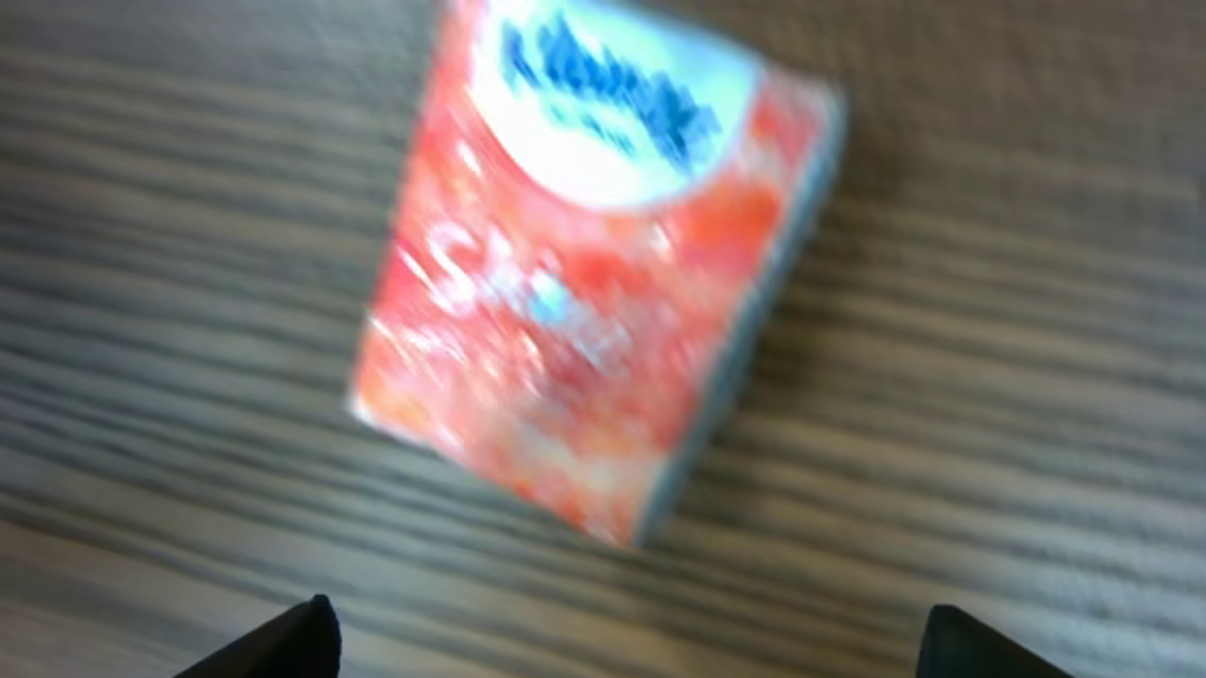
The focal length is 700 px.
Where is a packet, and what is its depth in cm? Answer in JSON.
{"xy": [623, 159], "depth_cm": 9.1}
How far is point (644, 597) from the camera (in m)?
0.145
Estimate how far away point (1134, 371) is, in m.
0.110
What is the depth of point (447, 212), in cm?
9.9
